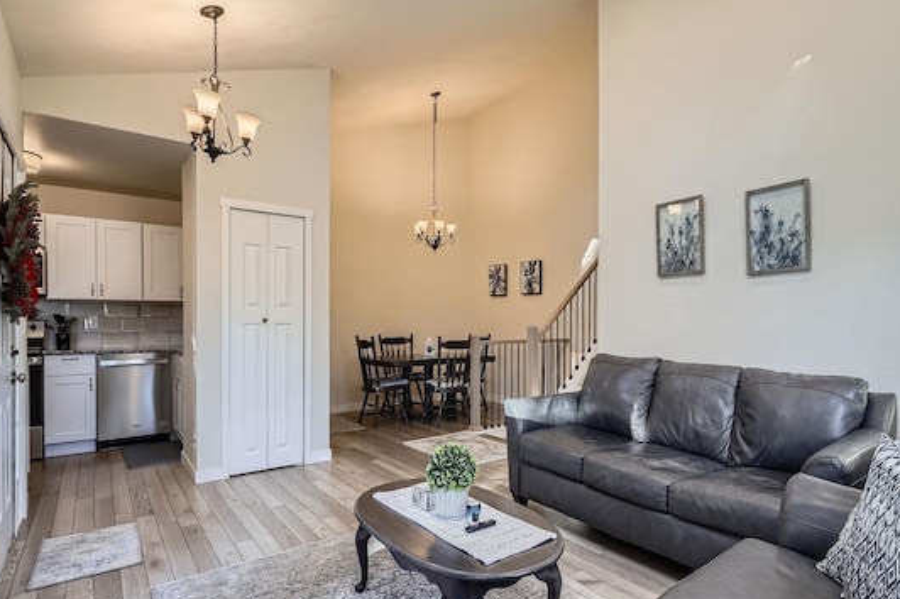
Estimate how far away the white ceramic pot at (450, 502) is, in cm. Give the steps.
Opposite edges: (433, 499), (468, 499)
Real span: about 14.6 cm
Span in pixels = 468 - 433 = 35 px
Focal length: about 550 px
Depth = focal length * real span / span in pixels = 550 * 14.6 / 35 = 229.4 cm
